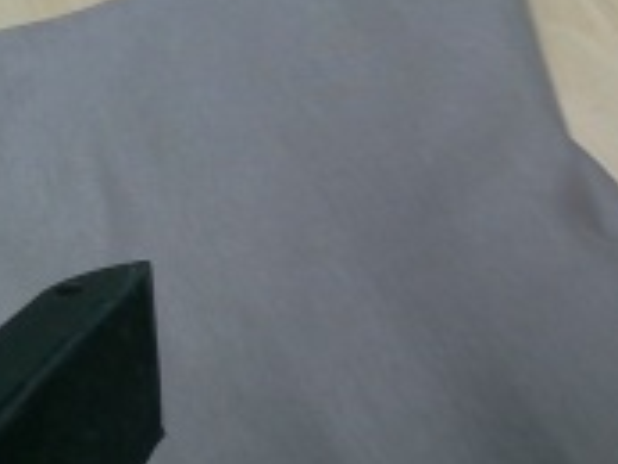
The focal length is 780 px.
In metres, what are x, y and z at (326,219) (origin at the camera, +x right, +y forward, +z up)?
(0.005, 0.198, 0.003)

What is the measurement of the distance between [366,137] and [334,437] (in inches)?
3.27

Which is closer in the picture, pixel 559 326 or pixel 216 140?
pixel 559 326

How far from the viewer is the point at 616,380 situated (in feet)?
0.552

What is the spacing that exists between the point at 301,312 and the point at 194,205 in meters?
0.042

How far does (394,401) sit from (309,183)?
2.50 inches

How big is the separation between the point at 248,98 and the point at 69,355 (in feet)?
0.501

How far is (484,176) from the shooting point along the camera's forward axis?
0.200 m

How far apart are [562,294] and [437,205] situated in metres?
0.039

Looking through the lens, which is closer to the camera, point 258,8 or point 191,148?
point 191,148

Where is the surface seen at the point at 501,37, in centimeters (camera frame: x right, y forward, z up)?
(5.7, 22.3, 5.7)

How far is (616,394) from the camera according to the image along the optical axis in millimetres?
166

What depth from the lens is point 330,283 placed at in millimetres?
188

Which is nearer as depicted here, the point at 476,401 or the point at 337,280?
the point at 476,401

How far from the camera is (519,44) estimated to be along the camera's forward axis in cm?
22.1

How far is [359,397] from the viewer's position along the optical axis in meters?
0.170

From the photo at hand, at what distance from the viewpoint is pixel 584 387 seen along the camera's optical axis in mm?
168

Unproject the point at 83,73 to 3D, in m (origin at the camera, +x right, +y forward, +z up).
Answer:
(-0.062, 0.227, 0.045)

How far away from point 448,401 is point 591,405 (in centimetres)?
3.2

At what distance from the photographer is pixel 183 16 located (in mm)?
239

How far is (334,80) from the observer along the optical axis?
0.727 ft

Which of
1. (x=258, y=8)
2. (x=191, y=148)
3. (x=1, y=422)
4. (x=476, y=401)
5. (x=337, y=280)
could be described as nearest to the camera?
(x=1, y=422)

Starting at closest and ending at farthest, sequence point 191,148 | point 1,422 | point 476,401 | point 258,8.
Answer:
point 1,422 < point 476,401 < point 191,148 < point 258,8
